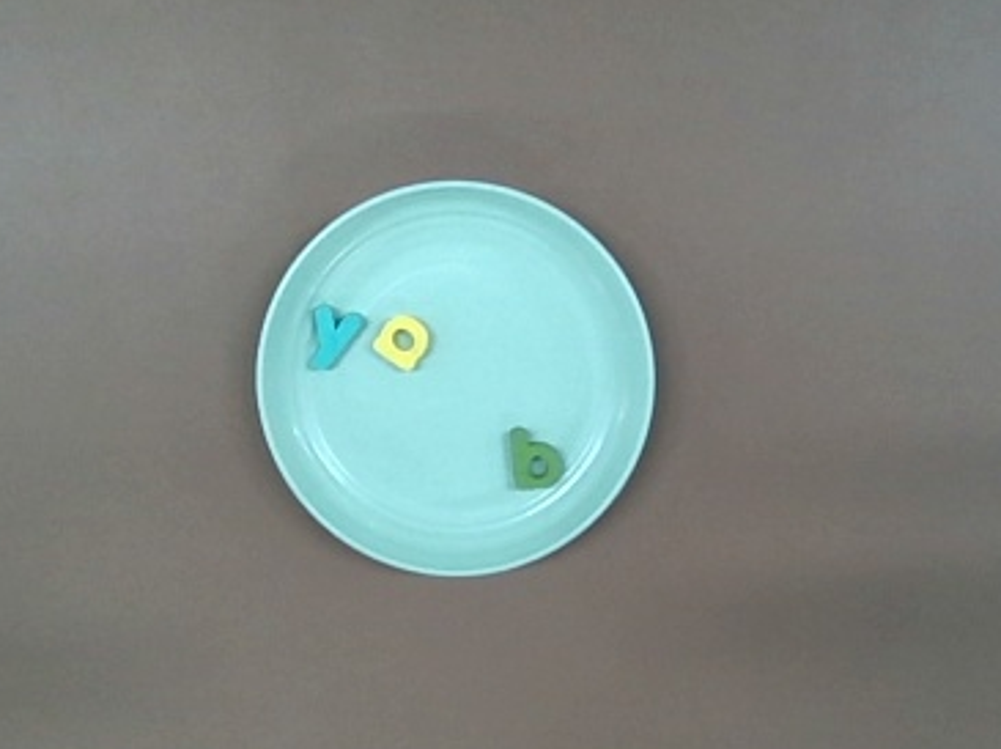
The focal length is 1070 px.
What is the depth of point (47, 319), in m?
0.552
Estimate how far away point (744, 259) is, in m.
0.540
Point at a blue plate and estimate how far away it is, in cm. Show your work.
Location: (462, 434)
Edges: (316, 238), (595, 517)
Size in pixels = √((595 − 316)² + (517 − 238)²) = 395 px
Actual size ≈ 19.7 cm
Depth = focal length × actual size / size in pixels = 1070 × 19.7 / 395 = 53.4 cm
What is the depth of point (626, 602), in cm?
57.3
